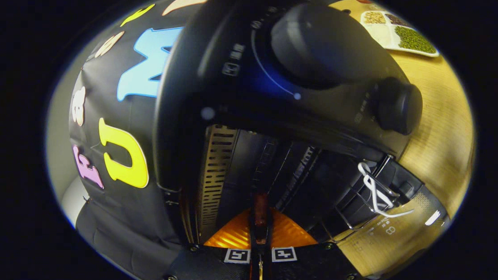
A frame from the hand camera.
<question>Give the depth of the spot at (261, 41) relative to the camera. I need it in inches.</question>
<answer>1.4 in.</answer>
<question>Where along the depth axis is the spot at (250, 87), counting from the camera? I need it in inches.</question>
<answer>1.8 in.</answer>
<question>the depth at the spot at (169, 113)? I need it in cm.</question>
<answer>4.5 cm.</answer>
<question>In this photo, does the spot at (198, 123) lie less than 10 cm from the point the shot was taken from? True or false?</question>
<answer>True.</answer>
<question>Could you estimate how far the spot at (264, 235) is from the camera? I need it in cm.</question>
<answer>8.8 cm.</answer>
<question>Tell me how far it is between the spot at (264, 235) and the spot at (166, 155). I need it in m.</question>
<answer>0.095 m.</answer>
